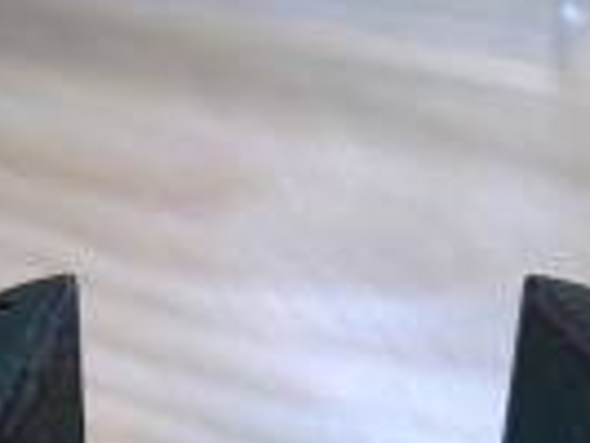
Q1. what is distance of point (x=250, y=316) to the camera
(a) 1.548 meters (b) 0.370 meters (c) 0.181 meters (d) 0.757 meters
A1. c

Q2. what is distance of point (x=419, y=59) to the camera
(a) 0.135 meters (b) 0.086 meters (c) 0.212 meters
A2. c

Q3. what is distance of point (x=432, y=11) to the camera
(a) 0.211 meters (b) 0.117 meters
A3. a

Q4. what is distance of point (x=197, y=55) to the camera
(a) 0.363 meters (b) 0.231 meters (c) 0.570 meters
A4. b

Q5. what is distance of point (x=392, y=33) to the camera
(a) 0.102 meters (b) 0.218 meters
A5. b

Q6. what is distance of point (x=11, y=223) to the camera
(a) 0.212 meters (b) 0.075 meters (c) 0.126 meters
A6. a

